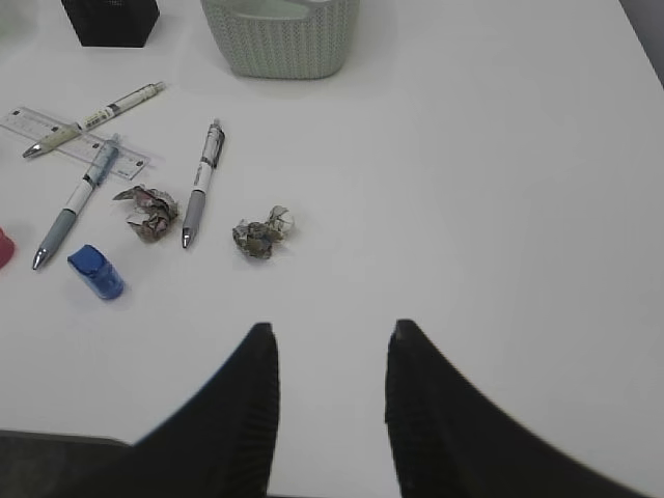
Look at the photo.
### Identify the one closer to the camera: point (x=524, y=463) or the paper ball seen at (x=265, y=233). Format: JSON
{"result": "point (x=524, y=463)"}

### Identify the one closer to the camera: point (x=513, y=51) or point (x=128, y=381). Format: JSON
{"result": "point (x=128, y=381)"}

### Identify the one closer to the camera: point (x=109, y=367) or point (x=188, y=97). Format: JSON
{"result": "point (x=109, y=367)"}

